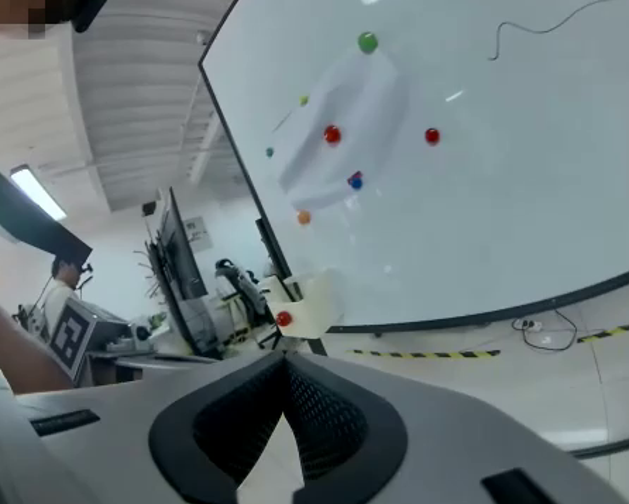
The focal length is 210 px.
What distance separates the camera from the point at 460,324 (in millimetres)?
318

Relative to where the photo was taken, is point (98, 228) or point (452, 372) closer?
point (452, 372)

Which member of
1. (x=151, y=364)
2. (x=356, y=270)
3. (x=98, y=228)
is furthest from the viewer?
(x=98, y=228)

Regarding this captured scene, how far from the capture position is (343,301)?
1.485 feet

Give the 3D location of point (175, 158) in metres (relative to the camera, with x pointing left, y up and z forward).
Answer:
(2.052, 1.393, 2.601)

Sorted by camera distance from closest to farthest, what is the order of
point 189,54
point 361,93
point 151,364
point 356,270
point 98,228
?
point 151,364, point 361,93, point 356,270, point 189,54, point 98,228

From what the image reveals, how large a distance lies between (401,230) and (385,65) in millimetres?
263

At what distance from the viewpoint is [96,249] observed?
2.22 m

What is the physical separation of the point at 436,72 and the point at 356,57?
13.3cm

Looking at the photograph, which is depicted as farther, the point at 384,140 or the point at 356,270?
the point at 356,270

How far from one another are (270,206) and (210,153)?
2.99m

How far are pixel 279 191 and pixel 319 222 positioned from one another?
0.12 meters

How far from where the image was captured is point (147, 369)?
137mm

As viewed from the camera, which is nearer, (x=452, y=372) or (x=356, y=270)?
(x=356, y=270)

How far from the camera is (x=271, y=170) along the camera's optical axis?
460 millimetres

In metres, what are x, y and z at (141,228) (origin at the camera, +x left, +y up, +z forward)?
(2.745, 0.361, 2.737)

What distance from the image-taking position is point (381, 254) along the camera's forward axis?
1.219 feet

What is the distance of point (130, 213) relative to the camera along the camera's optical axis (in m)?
2.68

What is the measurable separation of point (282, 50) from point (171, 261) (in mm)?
1535

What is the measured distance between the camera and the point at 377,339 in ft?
5.75

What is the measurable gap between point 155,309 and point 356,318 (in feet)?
10.44

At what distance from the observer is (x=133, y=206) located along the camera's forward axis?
2.70 m

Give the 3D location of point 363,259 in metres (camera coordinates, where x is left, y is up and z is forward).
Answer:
(-0.091, -0.013, 0.396)
